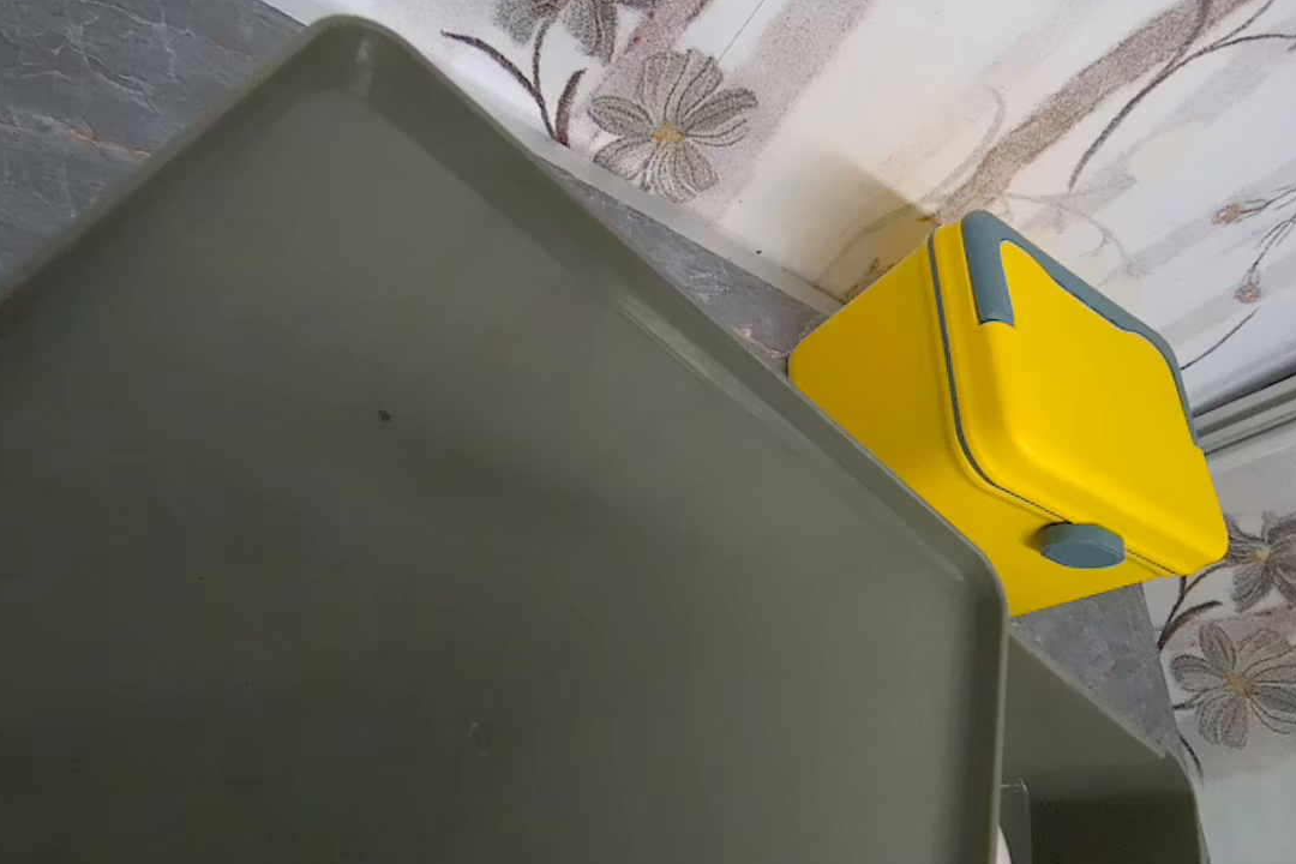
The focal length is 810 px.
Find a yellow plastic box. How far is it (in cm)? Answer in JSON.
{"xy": [996, 379], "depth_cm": 39.4}
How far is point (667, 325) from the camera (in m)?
0.178
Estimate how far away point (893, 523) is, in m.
0.195
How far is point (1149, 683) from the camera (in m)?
0.677
